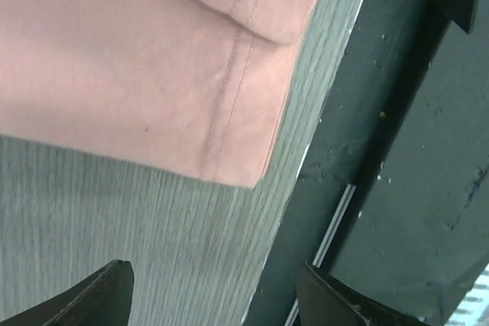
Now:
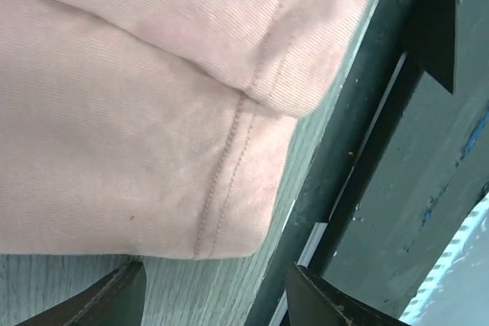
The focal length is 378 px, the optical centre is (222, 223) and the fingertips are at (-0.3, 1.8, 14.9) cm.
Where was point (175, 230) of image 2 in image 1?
[183, 148]
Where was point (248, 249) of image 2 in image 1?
[250, 176]
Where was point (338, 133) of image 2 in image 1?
[367, 92]
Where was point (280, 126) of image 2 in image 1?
[277, 58]
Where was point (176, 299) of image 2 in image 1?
[193, 226]
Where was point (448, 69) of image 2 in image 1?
[465, 8]
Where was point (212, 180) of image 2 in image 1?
[216, 106]
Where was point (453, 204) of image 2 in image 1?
out of view
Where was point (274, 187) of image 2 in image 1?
[274, 119]
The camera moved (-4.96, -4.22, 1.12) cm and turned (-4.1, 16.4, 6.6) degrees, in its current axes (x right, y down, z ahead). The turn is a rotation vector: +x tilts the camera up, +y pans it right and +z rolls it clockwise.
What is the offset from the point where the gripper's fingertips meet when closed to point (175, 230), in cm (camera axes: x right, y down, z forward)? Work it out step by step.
Match in image 1: (183, 148)
Lens distortion: small
With the camera's turn undone = (183, 148) rotated by (4.1, -16.4, -6.6) degrees = (54, 124)
Parallax in x = 54 - 175 = -121 px
Pixels from centre = 54 - 222 = -168 px
Depth = (focal length · move right - pixels from centre · move ahead) / parallax = (378 · (-4.96) - (-168) · 1.12) / (-121) = (-1874.88 - (-188.16)) / (-121) = -1686.72 / (-121) = 13.9 cm
Right of the camera = (x - centre x) · depth / focal length = (175 - 222) · 13.9 / 378 = -1.7 cm
Down from the camera = (y - centre y) · depth / focal length = (230 - 223) · 13.9 / 378 = 0.3 cm
Offset = (right, down, depth) - fingertips = (-1.7, 0.3, 13.9) - (-0.3, 1.8, 14.9) = (-1.4, -1.5, -1.0) cm
Between the fingers? maybe
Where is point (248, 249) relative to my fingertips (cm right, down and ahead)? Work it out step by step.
Match in image 1: (250, 176)
Lens distortion: small
With the camera's turn undone = (250, 176) rotated by (4.1, -16.4, -6.6) degrees = (133, 150)
Parallax in x = 133 - 248 = -115 px
Pixels from centre = 133 - 222 = -89 px
Depth = (focal length · move right - pixels from centre · move ahead) / parallax = (378 · (-4.96) - (-89) · 1.12) / (-115) = (-1874.88 - (-99.68)) / (-115) = -1775.2 / (-115) = 15.4 cm
Right of the camera = (x - centre x) · depth / focal length = (248 - 222) · 15.4 / 378 = 1.1 cm
Down from the camera = (y - centre y) · depth / focal length = (249 - 223) · 15.4 / 378 = 1.1 cm
Offset = (right, down, depth) - fingertips = (1.1, 1.1, 15.4) - (-0.3, 1.8, 14.9) = (1.4, -0.7, 0.5) cm
Between the fingers? maybe
